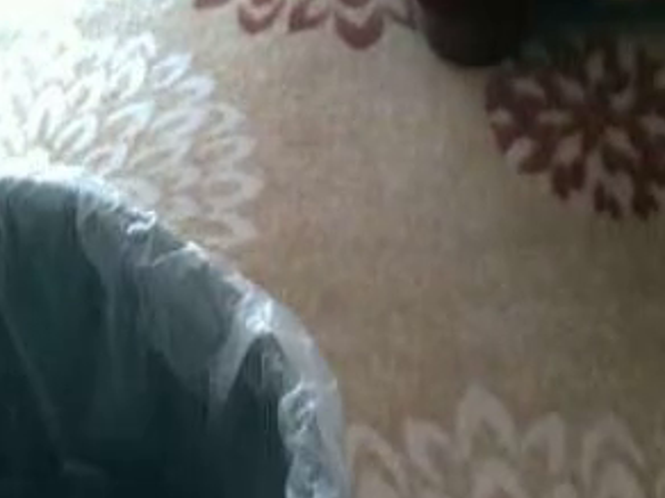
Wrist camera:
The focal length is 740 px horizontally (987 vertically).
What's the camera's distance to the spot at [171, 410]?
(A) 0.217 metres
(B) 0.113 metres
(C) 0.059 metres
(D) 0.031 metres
(A) 0.217 metres

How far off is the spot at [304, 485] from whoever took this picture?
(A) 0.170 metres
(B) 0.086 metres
(A) 0.170 metres

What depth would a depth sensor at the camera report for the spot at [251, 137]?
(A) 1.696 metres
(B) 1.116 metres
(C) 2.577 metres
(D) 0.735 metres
(D) 0.735 metres

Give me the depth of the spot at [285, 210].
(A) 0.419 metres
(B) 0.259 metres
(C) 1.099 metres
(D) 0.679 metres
(D) 0.679 metres

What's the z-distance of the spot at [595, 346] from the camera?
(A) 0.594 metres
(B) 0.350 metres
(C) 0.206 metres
(A) 0.594 metres

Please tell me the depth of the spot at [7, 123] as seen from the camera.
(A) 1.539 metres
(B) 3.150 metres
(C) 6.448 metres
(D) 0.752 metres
(D) 0.752 metres

